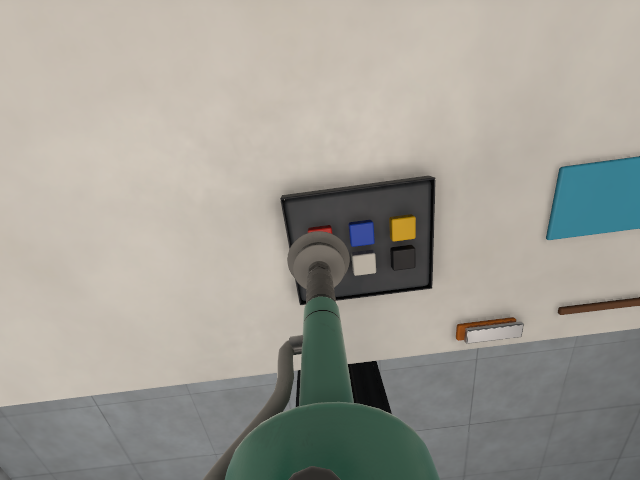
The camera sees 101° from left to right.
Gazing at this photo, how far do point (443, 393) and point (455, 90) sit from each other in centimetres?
192.8

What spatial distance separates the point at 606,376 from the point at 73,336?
2.72 m

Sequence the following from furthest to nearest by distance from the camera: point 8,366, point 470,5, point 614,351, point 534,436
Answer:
point 534,436
point 614,351
point 8,366
point 470,5

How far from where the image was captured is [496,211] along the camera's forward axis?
0.42m

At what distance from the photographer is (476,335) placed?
0.49 m

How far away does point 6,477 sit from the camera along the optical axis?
6.152 feet

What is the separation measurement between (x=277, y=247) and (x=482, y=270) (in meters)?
0.36

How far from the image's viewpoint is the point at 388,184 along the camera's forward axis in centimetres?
37.9

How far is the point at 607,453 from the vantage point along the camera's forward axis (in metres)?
2.01

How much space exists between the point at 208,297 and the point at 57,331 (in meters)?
0.29

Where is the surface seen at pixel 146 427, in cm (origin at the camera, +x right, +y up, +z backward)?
(-115.5, -124.8, -175.4)

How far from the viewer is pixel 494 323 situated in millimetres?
491

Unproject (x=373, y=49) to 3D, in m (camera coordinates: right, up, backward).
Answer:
(0.069, 0.246, -0.340)

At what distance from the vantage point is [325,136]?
1.232 ft

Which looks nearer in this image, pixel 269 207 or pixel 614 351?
pixel 269 207

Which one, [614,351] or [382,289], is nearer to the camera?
[382,289]

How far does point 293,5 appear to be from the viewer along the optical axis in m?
0.32

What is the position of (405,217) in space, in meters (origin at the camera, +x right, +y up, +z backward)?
(0.125, 0.033, -0.386)

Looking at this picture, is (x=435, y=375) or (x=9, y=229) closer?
(x=9, y=229)

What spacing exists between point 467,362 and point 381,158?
1.74 metres

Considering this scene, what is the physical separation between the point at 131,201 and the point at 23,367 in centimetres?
42.9

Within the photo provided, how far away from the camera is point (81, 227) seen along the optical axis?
412 millimetres

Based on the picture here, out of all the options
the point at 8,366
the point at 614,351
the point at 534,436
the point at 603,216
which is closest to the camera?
the point at 603,216
